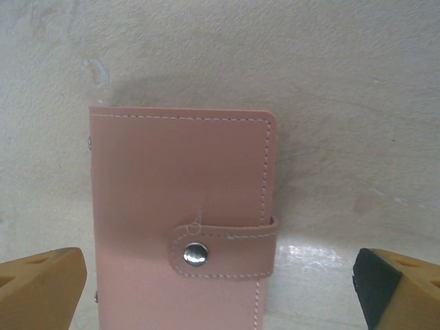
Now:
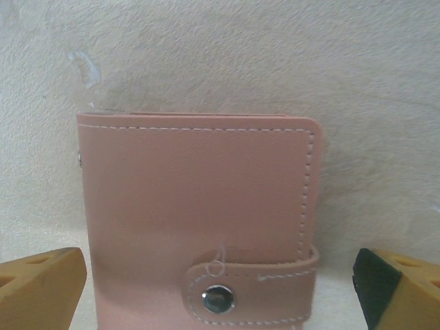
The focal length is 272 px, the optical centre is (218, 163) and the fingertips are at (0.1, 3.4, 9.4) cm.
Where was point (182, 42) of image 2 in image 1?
[175, 53]
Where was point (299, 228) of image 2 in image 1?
[261, 199]
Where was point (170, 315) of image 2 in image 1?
[157, 267]
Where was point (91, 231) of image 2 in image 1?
[96, 202]
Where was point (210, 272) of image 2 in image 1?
[190, 232]
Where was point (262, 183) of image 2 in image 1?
[231, 161]
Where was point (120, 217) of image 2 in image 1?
[120, 187]
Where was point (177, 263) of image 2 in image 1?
[164, 225]
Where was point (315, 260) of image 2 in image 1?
[274, 226]
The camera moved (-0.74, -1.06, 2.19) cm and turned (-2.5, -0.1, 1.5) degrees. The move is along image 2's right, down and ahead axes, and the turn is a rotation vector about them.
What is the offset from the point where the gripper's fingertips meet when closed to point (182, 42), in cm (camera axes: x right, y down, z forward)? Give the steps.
Same point in image 1: (175, 53)
Lens distortion: small, but there's too little parallax to triangulate reliably
Depth by eye ≈ 9.1 cm
Right of the camera = (x − centre x) × depth ÷ focal length = (182 − 218) × 9.1 ÷ 272 = -1.2 cm
Down from the camera = (y − centre y) × depth ÷ focal length = (42 − 163) × 9.1 ÷ 272 = -4.0 cm
Offset = (right, down, depth) − fingertips = (-1.2, -4.0, 9.1) − (0.1, 3.4, 9.4) = (-1.3, -7.4, -0.3) cm
Would the fingertips close on that exact spot? no
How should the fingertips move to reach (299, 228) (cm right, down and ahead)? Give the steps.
Same point in image 1: (261, 199)
Lens distortion: small
With the camera's turn undone = (261, 199) rotated by (2.5, 0.1, -1.5) degrees = (262, 186)
Parallax in y = 186 − 228 = -42 px
Pixels from centre = 186 − 163 = 23 px
Depth = (focal length × move down − pixels from centre × move ahead) ÷ parallax = (272 × (-1.06) − 23 × 2.19) ÷ (-42) = (-288.32 − 50.37) ÷ (-42) = -338.69 ÷ (-42) = 8.1 cm
Right of the camera = (x − centre x) × depth ÷ focal length = (299 − 218) × 8.1 ÷ 272 = 2.4 cm
Down from the camera = (y − centre y) × depth ÷ focal length = (228 − 163) × 8.1 ÷ 272 = 1.9 cm
Offset = (right, down, depth) − fingertips = (2.4, 1.9, 8.1) − (0.1, 3.4, 9.4) = (2.3, -1.5, -1.3) cm
Would the fingertips close on that exact spot? no
